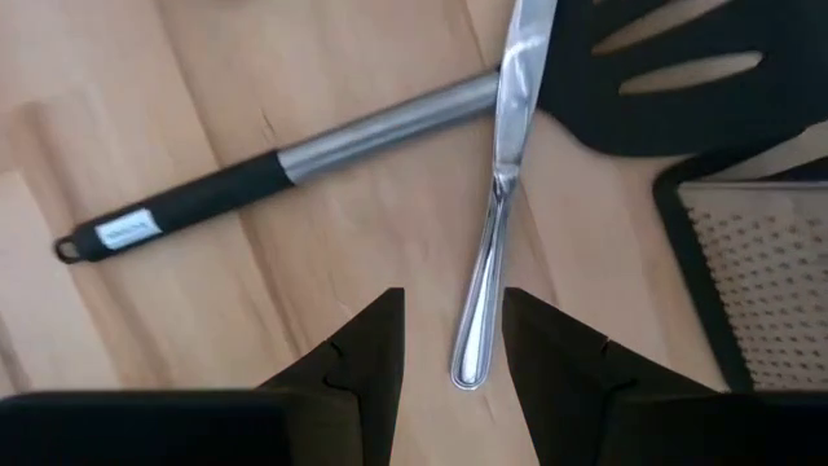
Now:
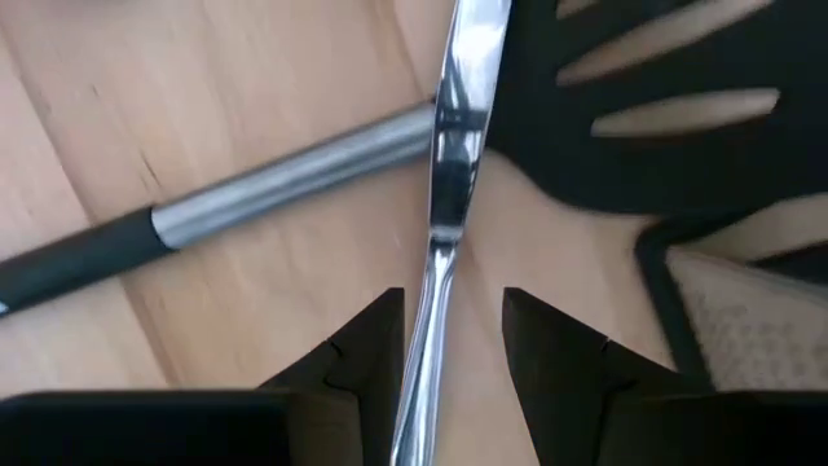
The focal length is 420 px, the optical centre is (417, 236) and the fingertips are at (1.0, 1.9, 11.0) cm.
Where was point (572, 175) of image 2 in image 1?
[604, 127]
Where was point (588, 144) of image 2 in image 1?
[615, 101]
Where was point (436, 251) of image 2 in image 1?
[499, 187]
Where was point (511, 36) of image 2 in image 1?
[557, 27]
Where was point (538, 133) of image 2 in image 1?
[578, 95]
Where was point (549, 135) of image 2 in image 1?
[586, 96]
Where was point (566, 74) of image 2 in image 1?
[598, 48]
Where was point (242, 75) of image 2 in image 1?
[345, 49]
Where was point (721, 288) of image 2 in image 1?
[722, 207]
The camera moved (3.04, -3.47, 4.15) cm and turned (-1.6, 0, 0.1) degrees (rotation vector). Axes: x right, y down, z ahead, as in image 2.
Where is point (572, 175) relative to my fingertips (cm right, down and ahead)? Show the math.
Same point in image 1: (604, 127)
Lens distortion: small
With the camera's turn undone = (604, 127) rotated by (1.6, 0, -0.1) degrees = (605, 114)
Shift in y = 114 − 175 = -61 px
Pixels from centre = 114 − 236 = -122 px
Depth = (focal length × move down − pixels from centre × move ahead) ÷ shift = (420 × (-3.47) − (-122) × 4.15) ÷ (-61) = (-1457.4 − (-506.3)) ÷ (-61) = -951.1 ÷ (-61) = 15.6 cm
Right of the camera = (x − centre x) × depth ÷ focal length = (572 − 417) × 15.6 ÷ 420 = 5.8 cm
Down from the camera = (y − centre y) × depth ÷ focal length = (175 − 236) × 15.6 ÷ 420 = -2.3 cm
From the fingertips = (right, down, depth) − fingertips = (5.8, -2.3, 15.6) − (1.0, 1.9, 11.0) = (4.8, -4.2, 4.6) cm
Between the fingers? no
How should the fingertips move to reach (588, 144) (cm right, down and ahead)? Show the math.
Same point in image 1: (615, 101)
Lens distortion: small
With the camera's turn undone = (615, 101) rotated by (1.6, 0, -0.1) degrees = (617, 88)
Shift in y = 88 − 144 = -56 px
Pixels from centre = 88 − 236 = -148 px
Depth = (focal length × move down − pixels from centre × move ahead) ÷ shift = (420 × (-3.47) − (-148) × 4.15) ÷ (-56) = (-1457.4 − (-614.2)) ÷ (-56) = -843.2 ÷ (-56) = 15.1 cm
Right of the camera = (x − centre x) × depth ÷ focal length = (588 − 417) × 15.1 ÷ 420 = 6.1 cm
Down from the camera = (y − centre y) × depth ÷ focal length = (144 − 236) × 15.1 ÷ 420 = -3.3 cm
From the fingertips = (right, down, depth) − fingertips = (6.1, -3.3, 15.1) − (1.0, 1.9, 11.0) = (5.1, -5.2, 4.1) cm
Between the fingers? no
